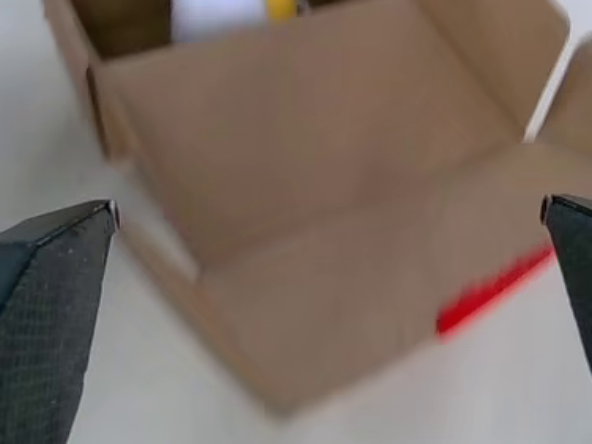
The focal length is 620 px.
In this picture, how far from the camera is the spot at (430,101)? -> 10.7 inches.
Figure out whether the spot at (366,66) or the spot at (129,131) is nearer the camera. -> The spot at (129,131).
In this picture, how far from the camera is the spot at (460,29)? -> 10.9 inches.
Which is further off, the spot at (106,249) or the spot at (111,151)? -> The spot at (111,151).
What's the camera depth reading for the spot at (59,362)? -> 3.1 inches.
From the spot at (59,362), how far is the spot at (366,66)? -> 8.3 inches.
